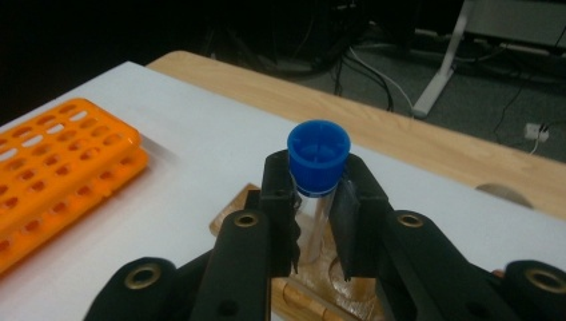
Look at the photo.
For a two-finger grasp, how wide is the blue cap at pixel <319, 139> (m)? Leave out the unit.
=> 0.015
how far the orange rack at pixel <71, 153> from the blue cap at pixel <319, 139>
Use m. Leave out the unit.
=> 0.266
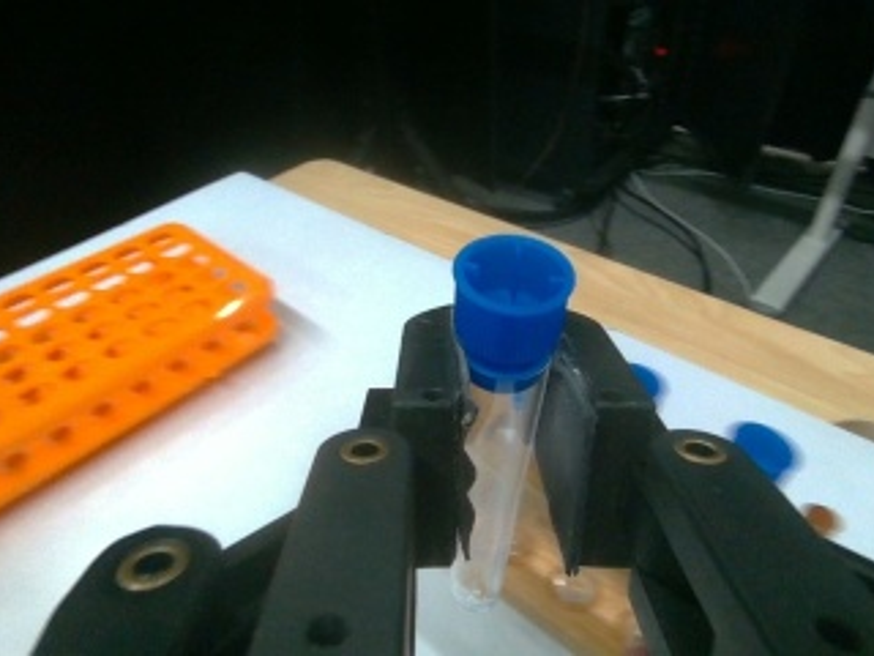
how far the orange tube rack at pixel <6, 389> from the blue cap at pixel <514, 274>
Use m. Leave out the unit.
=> 0.314
